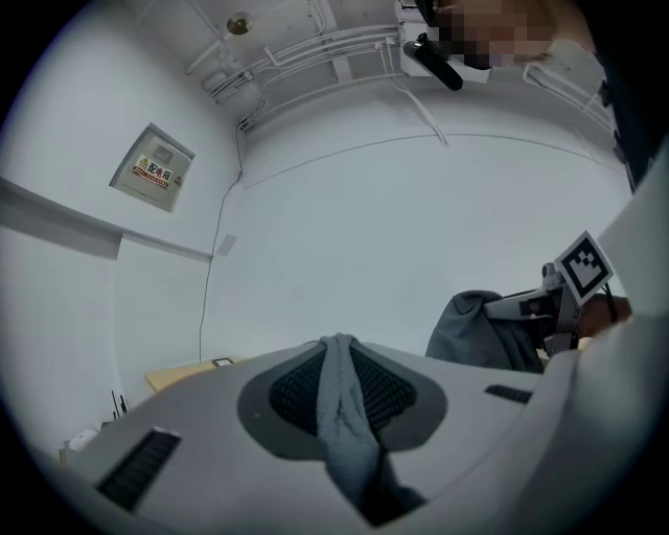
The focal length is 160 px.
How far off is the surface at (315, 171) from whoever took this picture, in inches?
38.9 in.

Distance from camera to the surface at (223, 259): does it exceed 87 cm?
Yes.

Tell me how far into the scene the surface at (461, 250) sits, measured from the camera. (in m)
0.662 m.

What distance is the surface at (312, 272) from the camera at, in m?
0.872 m.

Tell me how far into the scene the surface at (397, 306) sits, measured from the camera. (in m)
0.717 m.

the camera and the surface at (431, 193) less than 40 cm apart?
No.

